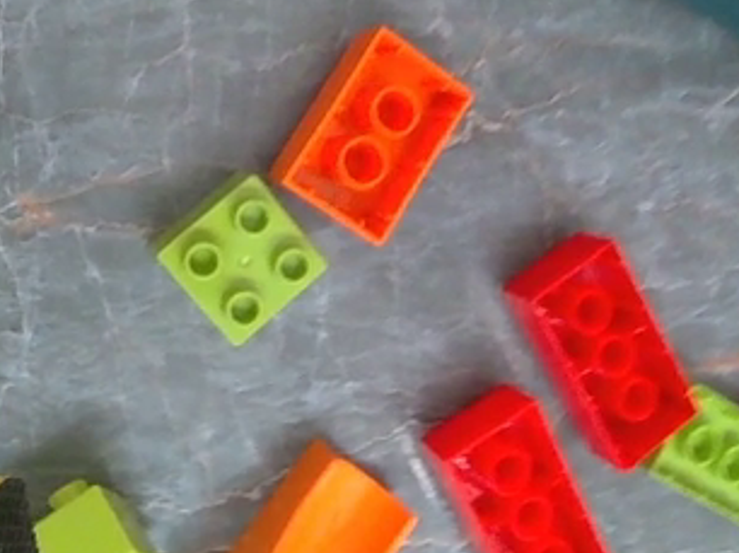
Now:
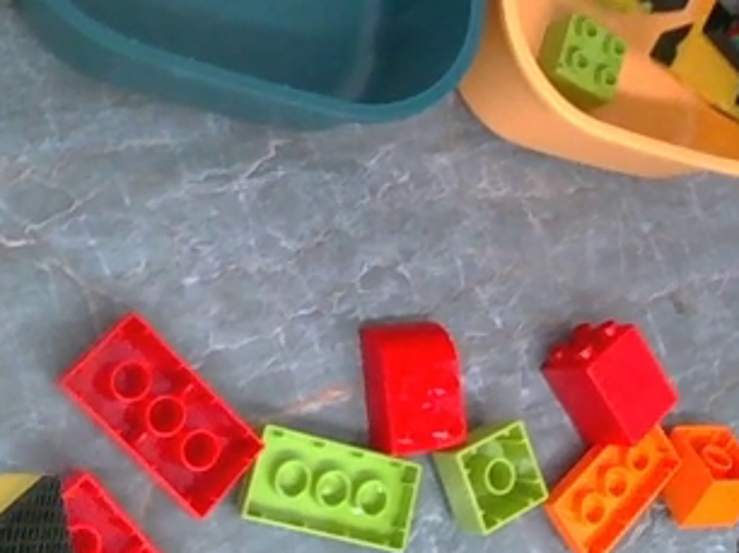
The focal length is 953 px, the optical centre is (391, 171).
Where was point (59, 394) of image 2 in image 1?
[500, 300]
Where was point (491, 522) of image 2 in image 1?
out of view
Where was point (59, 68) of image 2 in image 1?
out of view
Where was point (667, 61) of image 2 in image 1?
out of view
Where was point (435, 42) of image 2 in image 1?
out of view
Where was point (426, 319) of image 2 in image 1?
out of view
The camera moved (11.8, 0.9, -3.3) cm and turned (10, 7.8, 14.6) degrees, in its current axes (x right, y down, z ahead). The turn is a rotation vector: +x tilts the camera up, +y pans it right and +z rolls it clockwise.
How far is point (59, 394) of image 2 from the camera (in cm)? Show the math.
Match in image 1: (500, 300)
Lens distortion: small
Without the rotation = (500, 300) rotated by (-10, -7.8, -14.6) degrees = (424, 455)
Shift in x = 424 - 59 = 365 px
Pixels from centre = 424 - 391 = 33 px
Depth = (focal length * move right - pixels from centre * move ahead) / shift = (953 * 11.8 - 33 * (-3.3)) / 365 = (11245.4 - (-108.9)) / 365 = 11354.3 / 365 = 31.1 cm
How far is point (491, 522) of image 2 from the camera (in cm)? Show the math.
Match in image 1: out of view, so can't triangulate
Estimated depth ~ 35.1 cm
